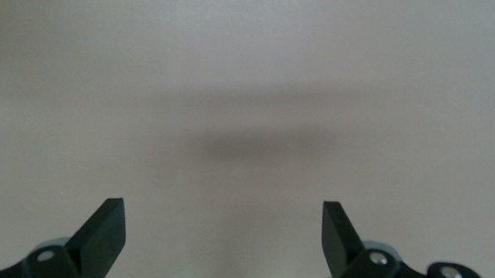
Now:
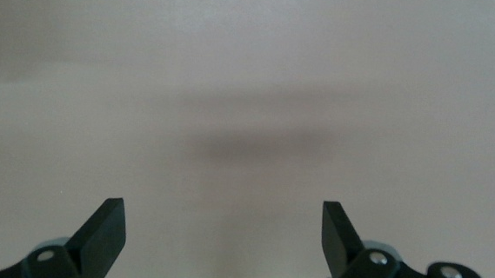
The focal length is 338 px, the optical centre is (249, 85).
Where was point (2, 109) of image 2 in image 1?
[2, 110]
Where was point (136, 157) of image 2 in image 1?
[136, 158]
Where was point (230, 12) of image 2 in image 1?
[231, 13]
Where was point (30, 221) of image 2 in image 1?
[31, 221]
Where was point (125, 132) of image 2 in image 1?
[126, 133]
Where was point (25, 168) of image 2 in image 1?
[25, 168]
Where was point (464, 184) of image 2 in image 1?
[466, 186]
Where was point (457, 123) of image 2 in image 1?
[459, 125]
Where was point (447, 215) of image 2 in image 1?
[449, 217]
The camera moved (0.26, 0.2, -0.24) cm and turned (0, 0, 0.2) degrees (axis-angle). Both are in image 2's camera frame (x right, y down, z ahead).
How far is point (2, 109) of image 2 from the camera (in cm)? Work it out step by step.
Same point in image 1: (2, 110)
Lens distortion: small
Without the rotation = (2, 110) rotated by (0, 0, -0.2) degrees = (2, 111)
Disparity in y = 111 - 109 = 2 px, too small to triangulate
Depth: about 59.2 cm
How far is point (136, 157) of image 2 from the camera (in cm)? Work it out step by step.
Same point in image 1: (136, 158)
Lens distortion: small
Without the rotation = (136, 158) rotated by (0, 0, -0.2) degrees = (136, 158)
Disparity in y = 158 - 157 = 1 px, too small to triangulate
Depth: about 61.0 cm
